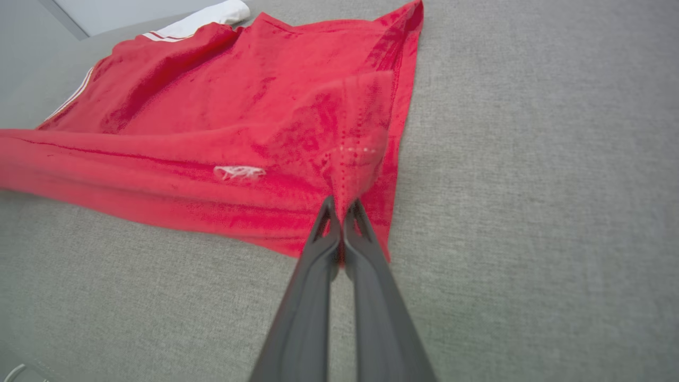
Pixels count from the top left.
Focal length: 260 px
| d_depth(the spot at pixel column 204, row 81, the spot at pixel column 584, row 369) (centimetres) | 14.6 |
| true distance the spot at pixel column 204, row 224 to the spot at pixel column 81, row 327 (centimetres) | 11.4 |
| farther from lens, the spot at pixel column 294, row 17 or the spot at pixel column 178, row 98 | spot at pixel column 294, row 17 |
